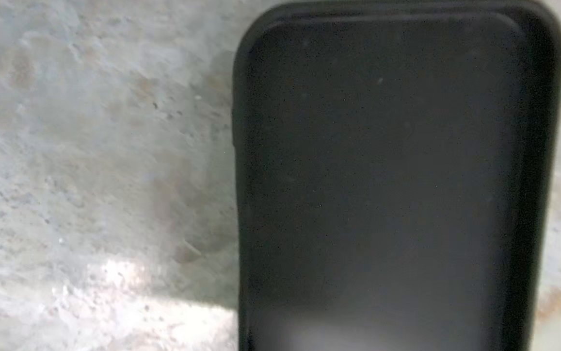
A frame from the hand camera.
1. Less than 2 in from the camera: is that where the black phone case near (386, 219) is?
no
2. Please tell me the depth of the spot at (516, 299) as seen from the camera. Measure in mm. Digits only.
110
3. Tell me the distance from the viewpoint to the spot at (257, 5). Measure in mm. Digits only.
90
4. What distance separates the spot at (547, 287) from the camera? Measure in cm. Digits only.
12.9
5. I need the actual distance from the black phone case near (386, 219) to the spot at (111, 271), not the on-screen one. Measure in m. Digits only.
0.088
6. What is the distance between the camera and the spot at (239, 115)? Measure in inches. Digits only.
3.5
